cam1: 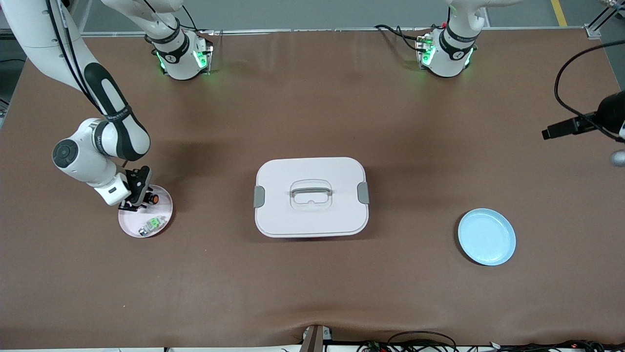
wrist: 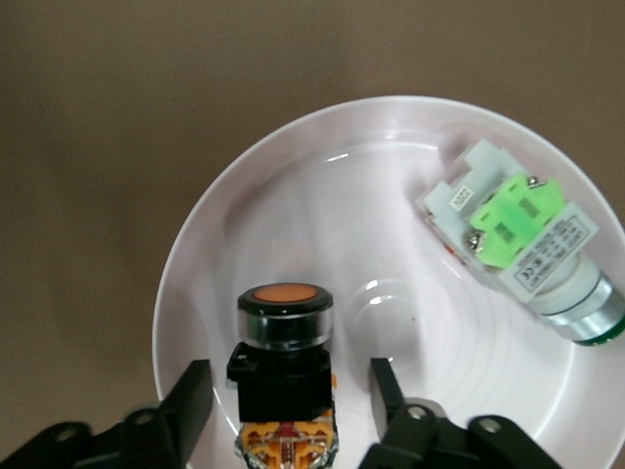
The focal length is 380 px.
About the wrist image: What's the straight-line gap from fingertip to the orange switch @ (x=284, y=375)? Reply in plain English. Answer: Measured from the fingertips, the orange switch @ (x=284, y=375) is 3.8 centimetres away.
